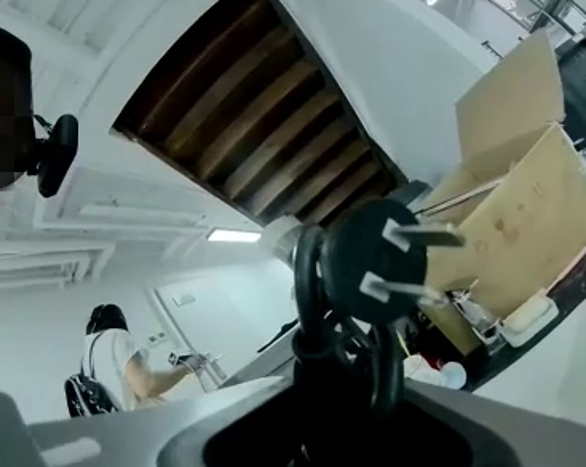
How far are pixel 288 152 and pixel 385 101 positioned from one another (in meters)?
0.881

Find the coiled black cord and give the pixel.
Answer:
(387, 370)

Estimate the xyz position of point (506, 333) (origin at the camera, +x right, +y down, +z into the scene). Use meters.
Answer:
(0.424, 0.199, 0.341)

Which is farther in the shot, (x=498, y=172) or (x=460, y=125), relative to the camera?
(x=460, y=125)

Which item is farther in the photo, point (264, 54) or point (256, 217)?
point (256, 217)

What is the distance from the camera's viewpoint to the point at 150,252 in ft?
8.848

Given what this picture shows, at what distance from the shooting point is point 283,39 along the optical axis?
1.419 m

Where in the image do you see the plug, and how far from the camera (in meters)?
(372, 249), 0.071 meters

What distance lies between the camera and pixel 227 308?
10.133 ft

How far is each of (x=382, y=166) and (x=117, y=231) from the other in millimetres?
2574

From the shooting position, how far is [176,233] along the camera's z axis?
2.716 metres

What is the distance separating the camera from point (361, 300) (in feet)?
0.229

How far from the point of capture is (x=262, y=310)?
359.1cm

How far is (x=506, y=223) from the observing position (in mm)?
381

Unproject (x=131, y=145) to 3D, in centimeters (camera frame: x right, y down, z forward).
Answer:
(-109.6, -59.6, 149.5)

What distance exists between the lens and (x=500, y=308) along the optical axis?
1.290ft

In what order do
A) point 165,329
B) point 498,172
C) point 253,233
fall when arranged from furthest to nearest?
1. point 253,233
2. point 165,329
3. point 498,172

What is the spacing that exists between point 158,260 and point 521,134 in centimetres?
329.0

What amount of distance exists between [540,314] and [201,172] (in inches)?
81.10
